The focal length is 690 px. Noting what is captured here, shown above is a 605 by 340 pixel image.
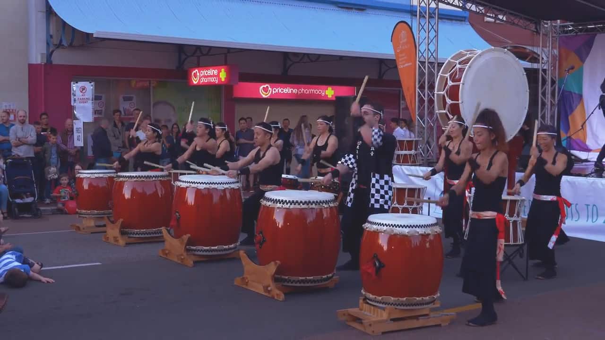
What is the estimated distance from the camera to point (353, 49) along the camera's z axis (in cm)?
1825

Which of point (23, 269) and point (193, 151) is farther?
point (193, 151)

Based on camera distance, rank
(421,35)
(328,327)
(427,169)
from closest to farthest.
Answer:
(328,327) → (427,169) → (421,35)

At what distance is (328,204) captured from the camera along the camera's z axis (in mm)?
6992

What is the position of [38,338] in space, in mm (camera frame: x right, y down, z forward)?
(-2134, 1369, 5574)

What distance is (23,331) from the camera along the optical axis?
577 cm

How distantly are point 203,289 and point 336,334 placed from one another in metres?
2.04

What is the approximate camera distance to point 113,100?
17.2 meters

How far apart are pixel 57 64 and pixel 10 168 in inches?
163

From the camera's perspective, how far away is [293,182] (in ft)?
27.5

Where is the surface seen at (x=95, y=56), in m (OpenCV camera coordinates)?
(-5.00, -2.75, 16.64)

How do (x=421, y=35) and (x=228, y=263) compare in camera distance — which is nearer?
(x=228, y=263)

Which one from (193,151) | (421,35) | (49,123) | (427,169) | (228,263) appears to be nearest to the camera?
(228,263)

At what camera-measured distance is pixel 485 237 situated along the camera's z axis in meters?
6.12

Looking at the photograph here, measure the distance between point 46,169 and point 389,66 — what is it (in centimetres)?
1161

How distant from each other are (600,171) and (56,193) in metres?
11.2

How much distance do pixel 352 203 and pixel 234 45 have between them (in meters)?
8.74

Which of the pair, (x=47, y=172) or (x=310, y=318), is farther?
(x=47, y=172)

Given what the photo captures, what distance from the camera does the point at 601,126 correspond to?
19.3 meters

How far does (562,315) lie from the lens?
6422 millimetres

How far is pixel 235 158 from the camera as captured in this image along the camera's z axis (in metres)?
10.9

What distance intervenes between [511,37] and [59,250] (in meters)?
18.5

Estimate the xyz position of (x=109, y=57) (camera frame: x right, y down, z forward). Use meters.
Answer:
(-4.72, -2.76, 16.88)
